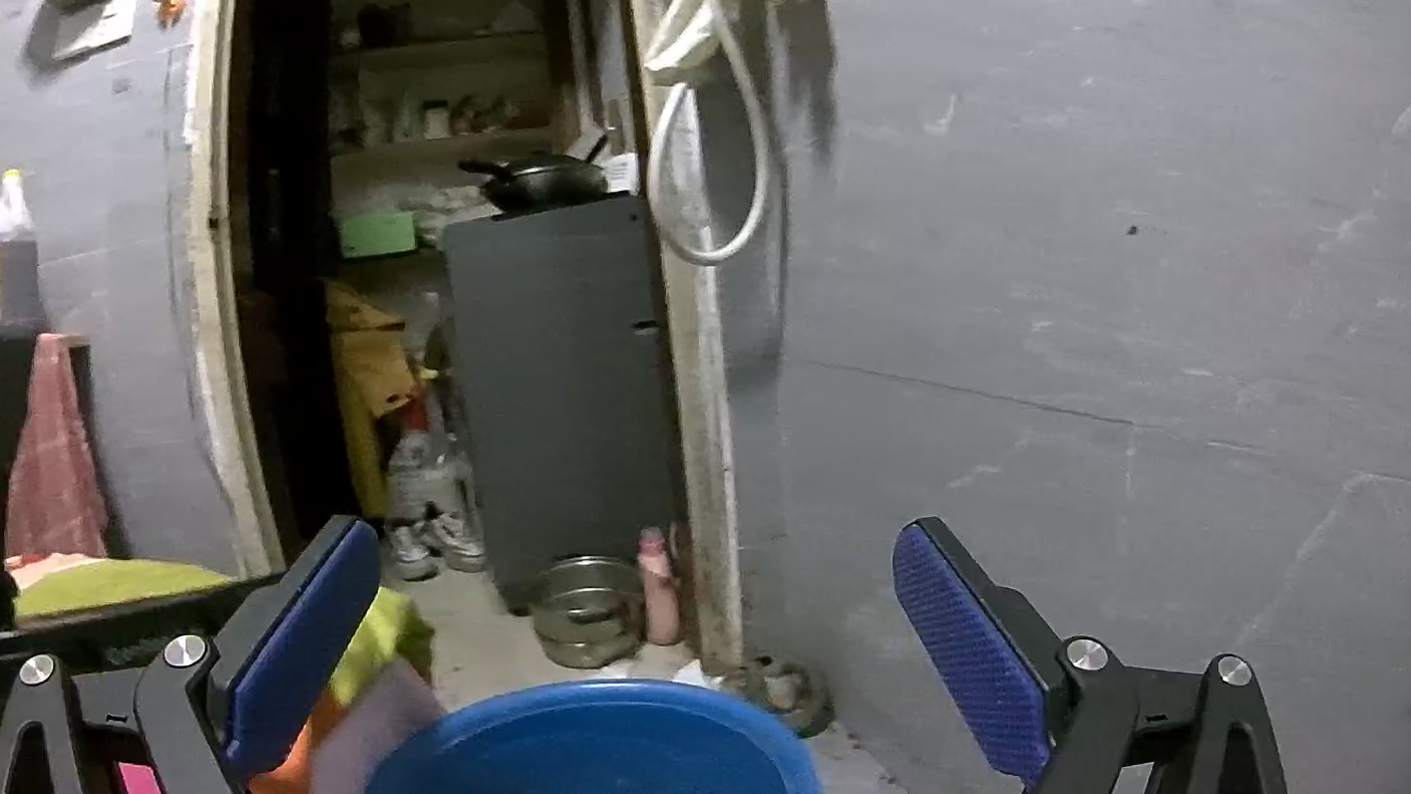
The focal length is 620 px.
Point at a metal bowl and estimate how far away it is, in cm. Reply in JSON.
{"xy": [587, 607], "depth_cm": 104.3}
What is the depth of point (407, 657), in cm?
38.0
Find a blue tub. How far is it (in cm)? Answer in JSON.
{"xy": [665, 793], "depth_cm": 37.8}
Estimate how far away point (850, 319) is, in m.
0.703
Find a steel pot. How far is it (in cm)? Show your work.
Position in the image: (537, 181)
Edges: (484, 186), (605, 179)
Size in the image = sqrt((605 - 484)^2 + (186 - 179)^2) = 121 px
Physical size ≈ 28.7 cm
Depth = focal length * physical size / size in the image = 620 * 28.7 / 121 = 147.1 cm
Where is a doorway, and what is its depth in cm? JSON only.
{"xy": [486, 18], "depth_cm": 196.7}
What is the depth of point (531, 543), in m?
1.204
